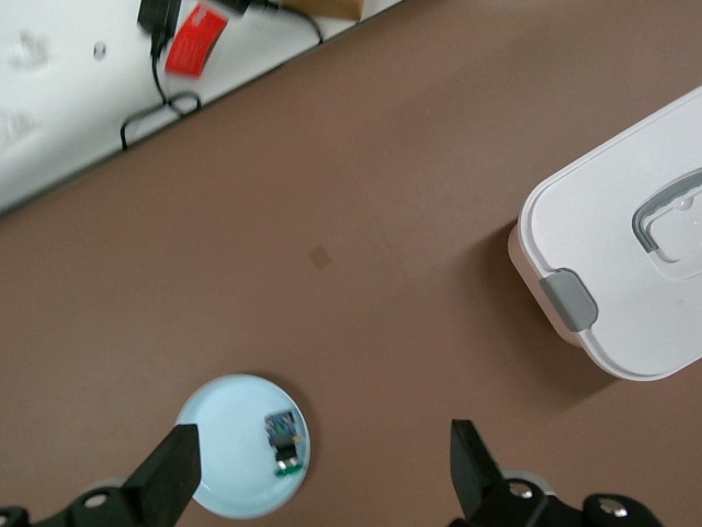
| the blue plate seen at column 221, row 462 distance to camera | 57.6 cm |
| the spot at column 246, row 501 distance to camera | 56.5 cm |
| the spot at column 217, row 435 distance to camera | 58.0 cm |
